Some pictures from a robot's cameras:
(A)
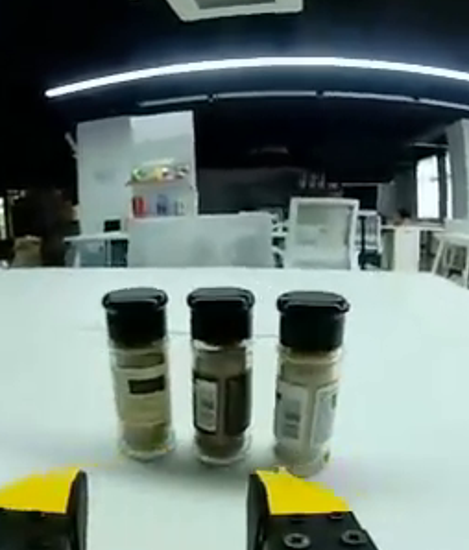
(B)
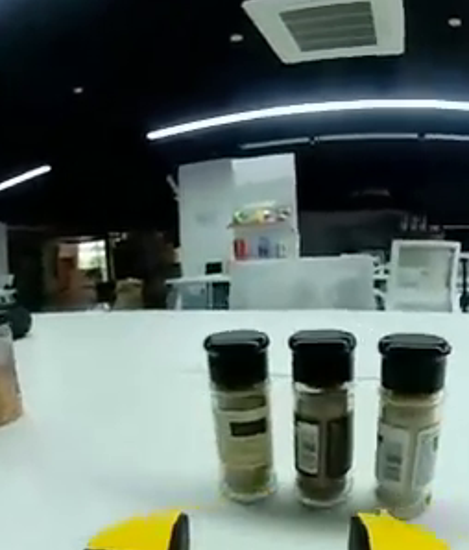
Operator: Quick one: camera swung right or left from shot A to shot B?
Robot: left
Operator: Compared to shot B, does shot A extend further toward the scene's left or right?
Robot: right
